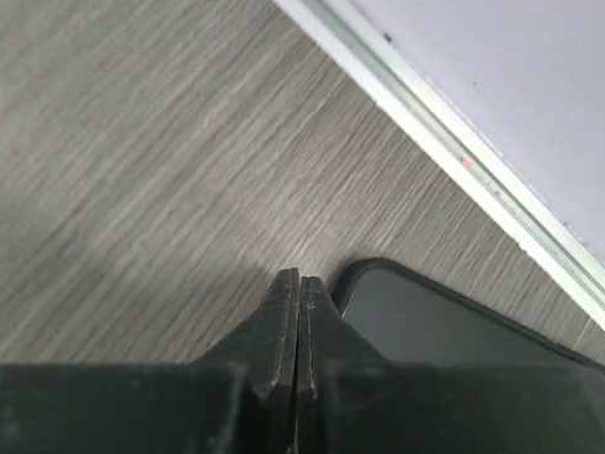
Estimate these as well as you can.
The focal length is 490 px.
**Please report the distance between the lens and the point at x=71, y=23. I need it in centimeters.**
About 15.5 cm from the camera.

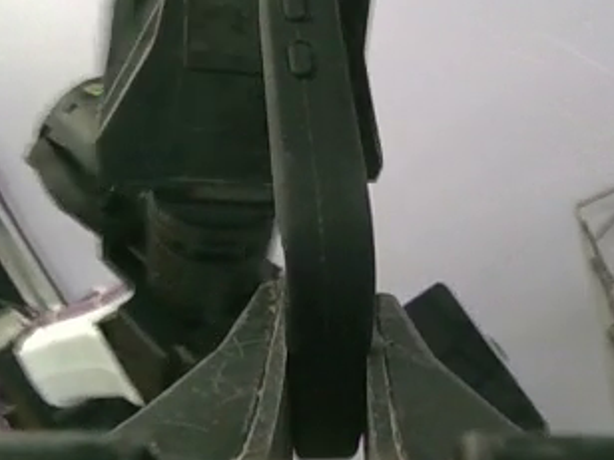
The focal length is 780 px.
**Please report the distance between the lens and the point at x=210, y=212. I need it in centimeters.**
About 27.9 cm from the camera.

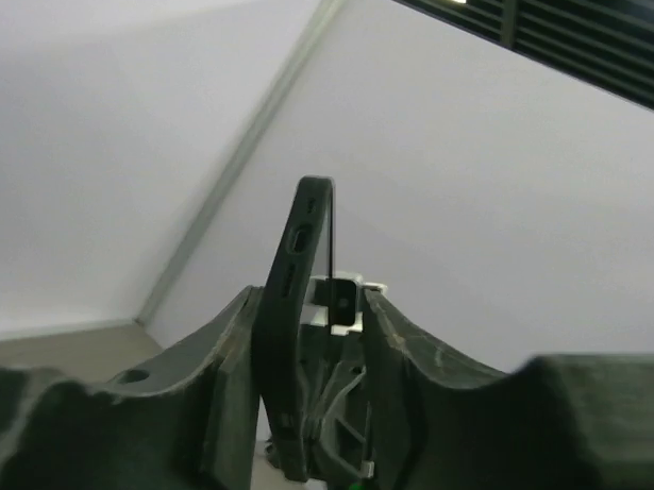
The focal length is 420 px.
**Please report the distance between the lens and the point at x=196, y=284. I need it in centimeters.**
About 98.9 cm from the camera.

